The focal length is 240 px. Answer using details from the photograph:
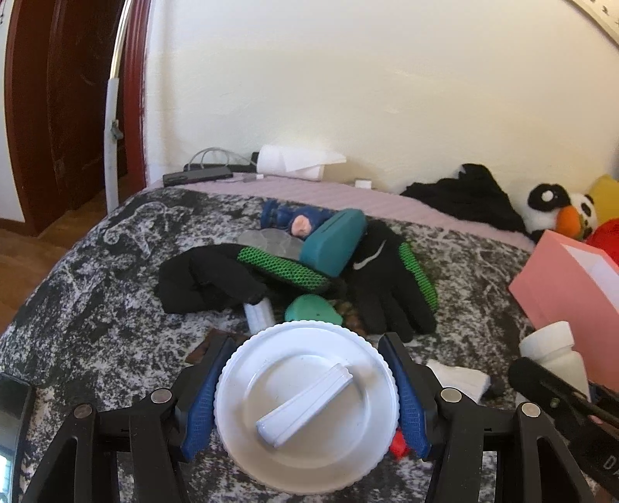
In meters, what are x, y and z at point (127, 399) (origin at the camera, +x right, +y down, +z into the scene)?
(-0.161, 0.122, 0.187)

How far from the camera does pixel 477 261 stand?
1.484ft

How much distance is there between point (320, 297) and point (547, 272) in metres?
0.366

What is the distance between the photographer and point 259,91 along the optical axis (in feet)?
2.034

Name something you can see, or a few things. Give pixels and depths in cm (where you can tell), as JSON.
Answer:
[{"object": "green lid", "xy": [313, 310], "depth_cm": 27.7}, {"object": "round white lid", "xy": [306, 410], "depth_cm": 7.6}, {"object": "teal case", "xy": [335, 242], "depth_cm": 34.7}, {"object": "plush penguin", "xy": [557, 207]}, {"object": "paper roll", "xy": [294, 161], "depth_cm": 62.0}, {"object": "blue doll", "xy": [298, 221], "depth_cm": 40.4}]

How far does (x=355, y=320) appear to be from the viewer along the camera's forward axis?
29.6 cm

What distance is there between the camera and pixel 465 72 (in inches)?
20.13

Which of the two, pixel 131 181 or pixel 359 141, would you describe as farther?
pixel 131 181

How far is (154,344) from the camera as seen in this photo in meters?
0.239

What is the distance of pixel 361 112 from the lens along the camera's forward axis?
2.058ft

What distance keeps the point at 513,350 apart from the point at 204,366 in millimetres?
389

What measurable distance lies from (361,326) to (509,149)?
2.407ft

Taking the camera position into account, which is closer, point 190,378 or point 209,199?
point 190,378

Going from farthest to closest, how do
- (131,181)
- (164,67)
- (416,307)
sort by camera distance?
(131,181), (164,67), (416,307)

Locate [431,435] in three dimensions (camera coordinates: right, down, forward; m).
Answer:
(0.034, 0.047, 0.060)

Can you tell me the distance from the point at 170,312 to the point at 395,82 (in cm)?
69.2

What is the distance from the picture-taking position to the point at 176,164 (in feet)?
2.481

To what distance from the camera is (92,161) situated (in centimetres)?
125.6
